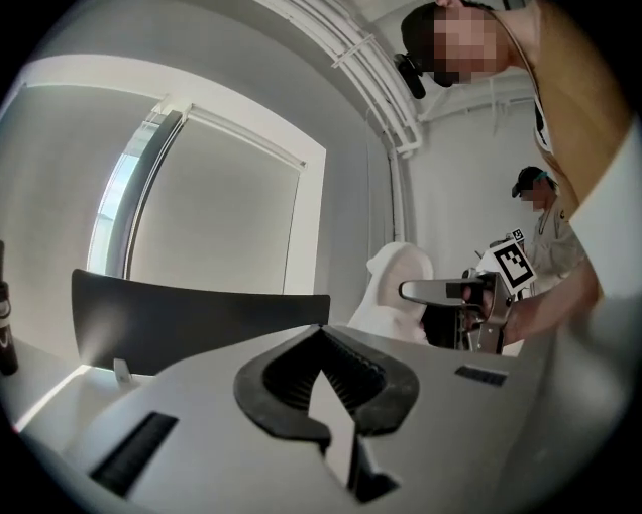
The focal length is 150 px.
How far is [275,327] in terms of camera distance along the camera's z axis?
0.435 meters

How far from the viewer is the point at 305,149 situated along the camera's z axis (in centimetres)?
74.8

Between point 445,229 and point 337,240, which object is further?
point 445,229

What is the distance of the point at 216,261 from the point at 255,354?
62.0 cm

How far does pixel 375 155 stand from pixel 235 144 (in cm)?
130.2

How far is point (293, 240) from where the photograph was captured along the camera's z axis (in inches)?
32.11

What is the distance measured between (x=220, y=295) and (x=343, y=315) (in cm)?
68.3

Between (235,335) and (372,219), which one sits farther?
(372,219)

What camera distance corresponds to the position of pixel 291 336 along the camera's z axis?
0.090 meters

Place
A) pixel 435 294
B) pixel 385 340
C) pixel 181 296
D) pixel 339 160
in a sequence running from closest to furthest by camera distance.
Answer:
pixel 385 340 < pixel 435 294 < pixel 181 296 < pixel 339 160

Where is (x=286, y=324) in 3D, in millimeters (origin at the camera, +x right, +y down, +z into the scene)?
(-112, 220, 463)

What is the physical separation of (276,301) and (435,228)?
1910 millimetres

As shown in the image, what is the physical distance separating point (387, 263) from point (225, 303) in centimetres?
37.9

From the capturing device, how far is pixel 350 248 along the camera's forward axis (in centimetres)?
90.5

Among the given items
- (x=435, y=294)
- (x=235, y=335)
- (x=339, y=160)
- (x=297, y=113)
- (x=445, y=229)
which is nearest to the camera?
(x=435, y=294)

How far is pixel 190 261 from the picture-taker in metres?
0.473

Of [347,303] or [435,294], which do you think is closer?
[435,294]

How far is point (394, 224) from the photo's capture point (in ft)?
4.864

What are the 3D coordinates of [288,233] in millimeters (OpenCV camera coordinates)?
(-177, -125, 800)

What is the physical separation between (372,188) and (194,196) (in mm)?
1234

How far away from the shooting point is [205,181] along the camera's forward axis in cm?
50.3

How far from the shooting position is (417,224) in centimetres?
168.8

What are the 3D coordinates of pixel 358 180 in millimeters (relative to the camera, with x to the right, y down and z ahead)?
(277, -561, 1020)
